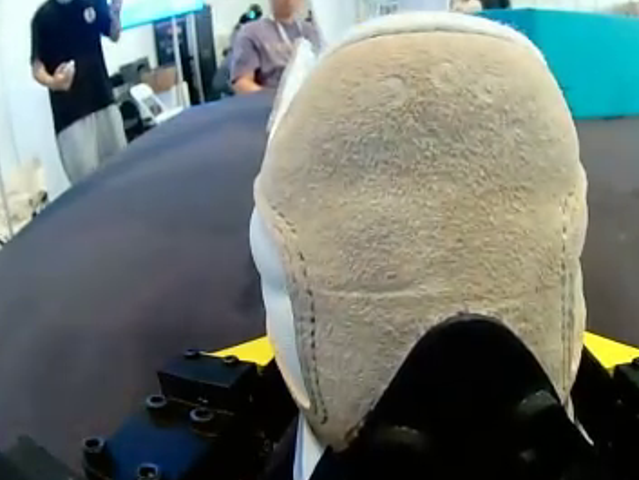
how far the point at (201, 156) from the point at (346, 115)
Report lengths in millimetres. 445 millimetres.
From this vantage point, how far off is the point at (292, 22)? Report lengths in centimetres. 166.6 centimetres.
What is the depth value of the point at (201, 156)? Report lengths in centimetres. 46.8 centimetres.
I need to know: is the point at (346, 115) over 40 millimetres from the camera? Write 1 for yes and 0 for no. 1
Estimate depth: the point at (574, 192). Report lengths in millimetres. 61 millimetres.
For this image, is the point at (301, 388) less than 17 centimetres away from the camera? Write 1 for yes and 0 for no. 1
